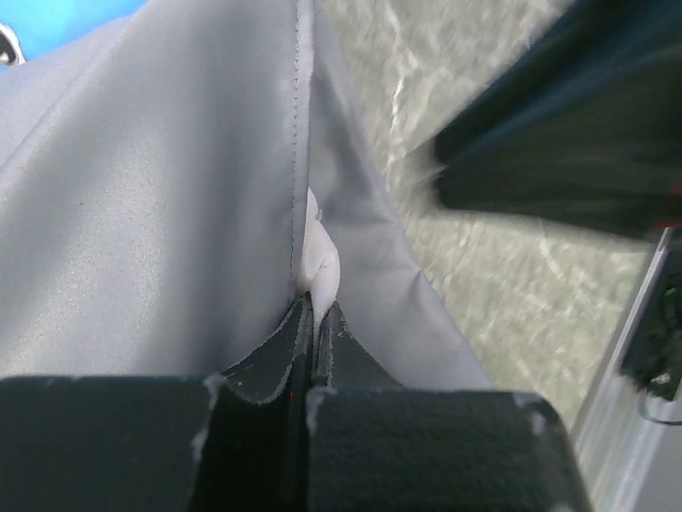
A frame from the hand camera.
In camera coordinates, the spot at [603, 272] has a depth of 430 mm.
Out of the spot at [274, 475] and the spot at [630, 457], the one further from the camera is the spot at [630, 457].
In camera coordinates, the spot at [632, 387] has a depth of 426 mm.
